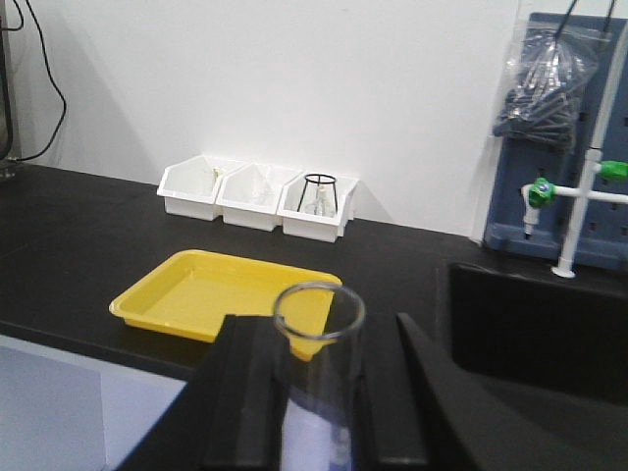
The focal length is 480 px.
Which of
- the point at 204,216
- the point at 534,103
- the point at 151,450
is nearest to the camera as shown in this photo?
the point at 151,450

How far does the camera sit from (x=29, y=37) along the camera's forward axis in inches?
56.53

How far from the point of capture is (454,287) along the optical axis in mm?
1050

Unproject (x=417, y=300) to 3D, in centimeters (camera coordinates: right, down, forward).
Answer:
(19.8, 15.3, 91.4)

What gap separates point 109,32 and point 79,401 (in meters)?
0.983

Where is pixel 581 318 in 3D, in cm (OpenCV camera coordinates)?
(57.3, 21.1, 104.0)

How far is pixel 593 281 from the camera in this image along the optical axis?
1060 millimetres

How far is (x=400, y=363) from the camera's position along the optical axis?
98 mm

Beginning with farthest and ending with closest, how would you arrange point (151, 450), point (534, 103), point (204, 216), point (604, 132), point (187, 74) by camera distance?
1. point (187, 74)
2. point (204, 216)
3. point (534, 103)
4. point (604, 132)
5. point (151, 450)

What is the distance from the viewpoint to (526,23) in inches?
43.07

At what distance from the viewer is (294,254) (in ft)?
3.516

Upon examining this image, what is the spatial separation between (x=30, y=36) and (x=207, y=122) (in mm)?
592

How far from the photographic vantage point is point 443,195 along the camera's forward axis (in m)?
1.264

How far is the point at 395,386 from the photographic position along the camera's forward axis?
0.301ft

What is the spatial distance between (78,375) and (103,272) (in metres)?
0.392

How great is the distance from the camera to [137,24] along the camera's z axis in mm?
1340

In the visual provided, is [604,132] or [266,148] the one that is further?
[266,148]

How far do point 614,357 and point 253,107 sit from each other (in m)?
1.046

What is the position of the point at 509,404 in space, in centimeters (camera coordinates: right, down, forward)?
(26.4, 24.7, 65.1)

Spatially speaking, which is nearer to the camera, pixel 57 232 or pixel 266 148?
pixel 57 232

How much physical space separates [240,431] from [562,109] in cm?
116.6

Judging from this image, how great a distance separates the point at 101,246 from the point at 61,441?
1.697ft

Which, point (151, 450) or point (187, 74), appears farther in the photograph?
point (187, 74)
